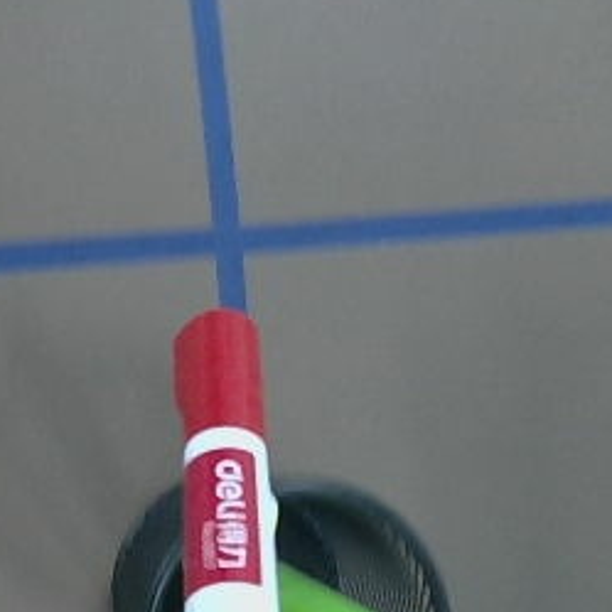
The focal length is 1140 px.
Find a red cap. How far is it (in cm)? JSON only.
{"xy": [217, 357], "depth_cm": 21.3}
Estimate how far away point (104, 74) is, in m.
0.400
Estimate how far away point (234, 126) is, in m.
0.408
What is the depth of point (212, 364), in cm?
21.2
